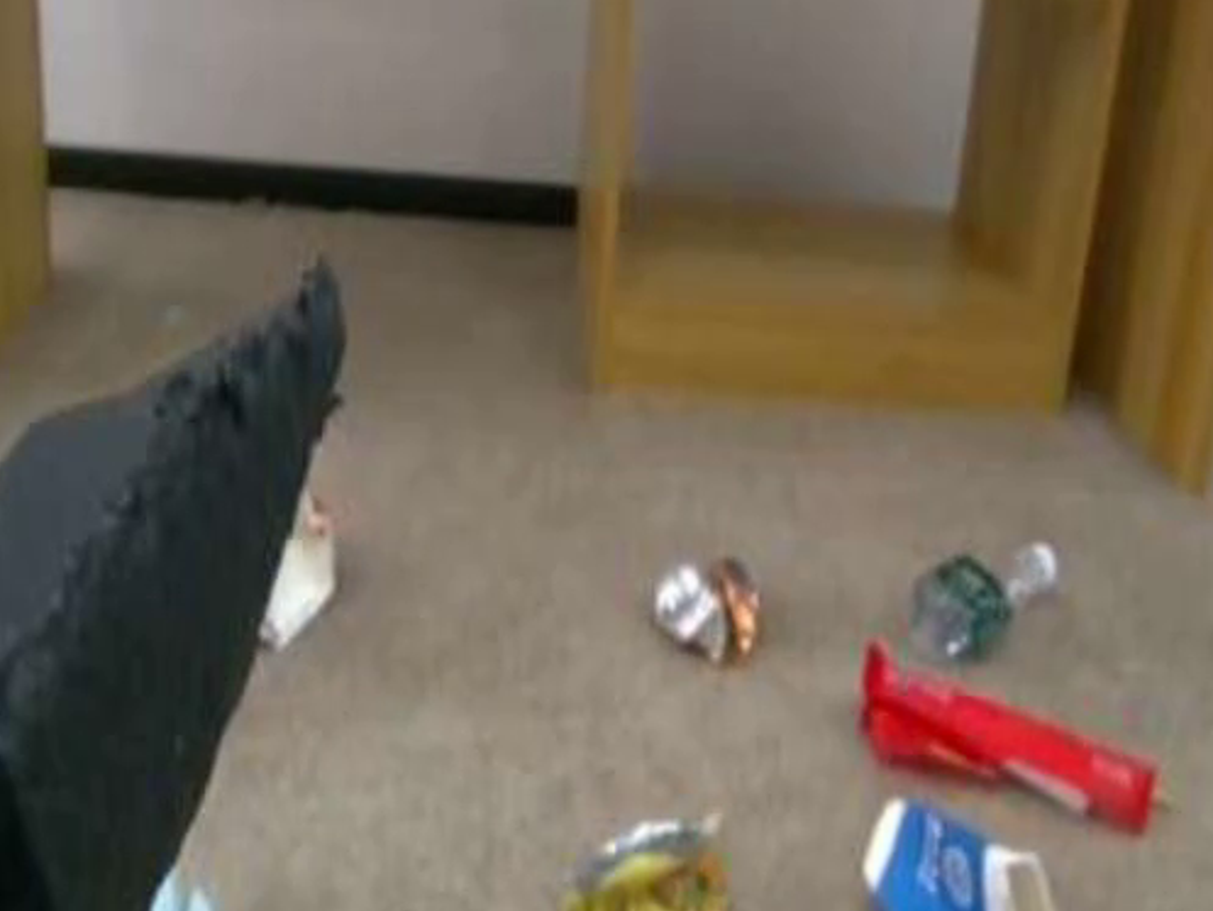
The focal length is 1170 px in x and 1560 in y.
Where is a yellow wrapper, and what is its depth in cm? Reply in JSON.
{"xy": [650, 892], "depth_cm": 70.2}
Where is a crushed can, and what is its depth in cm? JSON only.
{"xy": [711, 606], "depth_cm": 93.8}
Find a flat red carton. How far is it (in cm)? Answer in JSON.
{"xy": [1001, 738], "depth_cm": 85.0}
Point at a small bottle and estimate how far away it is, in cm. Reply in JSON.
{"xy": [972, 599], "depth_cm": 97.8}
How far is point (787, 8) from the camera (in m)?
1.705
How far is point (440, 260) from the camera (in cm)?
155.9
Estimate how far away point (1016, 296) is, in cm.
145.2
